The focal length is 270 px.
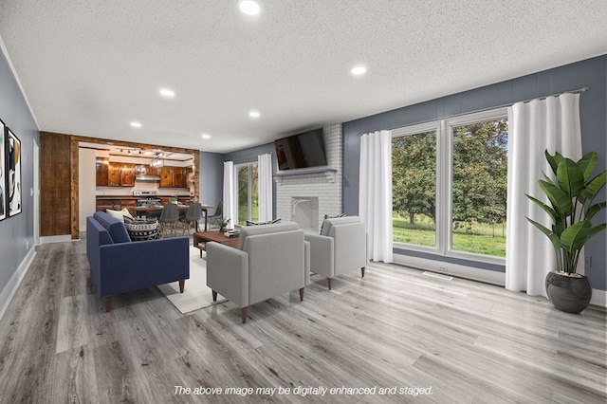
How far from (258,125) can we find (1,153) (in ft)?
12.4

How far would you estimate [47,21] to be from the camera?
2.26m

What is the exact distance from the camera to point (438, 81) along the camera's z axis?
344cm

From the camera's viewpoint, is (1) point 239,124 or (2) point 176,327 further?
(1) point 239,124

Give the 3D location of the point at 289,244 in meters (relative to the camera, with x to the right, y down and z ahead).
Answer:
(-0.14, 0.43, 2.76)

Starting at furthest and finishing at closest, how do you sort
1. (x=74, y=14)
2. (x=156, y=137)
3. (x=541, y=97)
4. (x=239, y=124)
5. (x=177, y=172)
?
(x=177, y=172) > (x=156, y=137) > (x=239, y=124) > (x=541, y=97) > (x=74, y=14)

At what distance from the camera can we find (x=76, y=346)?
2061 millimetres

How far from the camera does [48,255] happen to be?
16.2 feet

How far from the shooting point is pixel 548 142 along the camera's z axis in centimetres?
301

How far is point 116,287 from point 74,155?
5657 millimetres

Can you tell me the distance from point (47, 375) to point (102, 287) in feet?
3.10

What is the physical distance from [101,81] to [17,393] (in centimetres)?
332

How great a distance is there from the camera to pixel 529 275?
3.13 m

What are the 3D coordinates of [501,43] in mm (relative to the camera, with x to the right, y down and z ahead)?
(1879, -1509, 2559)

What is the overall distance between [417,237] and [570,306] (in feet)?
6.95

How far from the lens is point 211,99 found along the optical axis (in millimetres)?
4074

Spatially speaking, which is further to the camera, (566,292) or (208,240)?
(208,240)

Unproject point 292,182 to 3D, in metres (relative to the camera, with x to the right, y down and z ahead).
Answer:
(-0.26, -0.46, 6.41)

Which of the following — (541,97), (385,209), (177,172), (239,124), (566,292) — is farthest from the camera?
(177,172)

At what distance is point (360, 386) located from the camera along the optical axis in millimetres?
1664

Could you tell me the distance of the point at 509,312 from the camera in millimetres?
2703

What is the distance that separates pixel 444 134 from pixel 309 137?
2581mm

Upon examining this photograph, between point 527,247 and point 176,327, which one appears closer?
point 176,327
